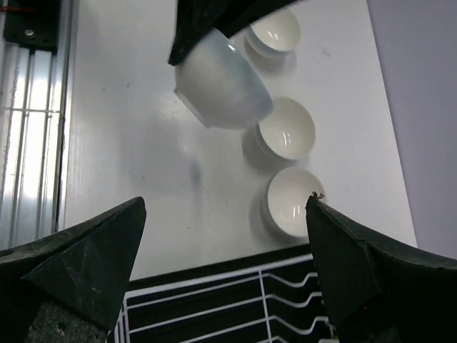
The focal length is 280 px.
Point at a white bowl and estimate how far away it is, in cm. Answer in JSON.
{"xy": [219, 87], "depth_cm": 25.0}
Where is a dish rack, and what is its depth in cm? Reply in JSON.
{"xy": [259, 298], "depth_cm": 41.3}
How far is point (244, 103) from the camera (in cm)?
25.8
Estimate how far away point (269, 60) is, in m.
0.599
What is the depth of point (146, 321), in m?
0.359
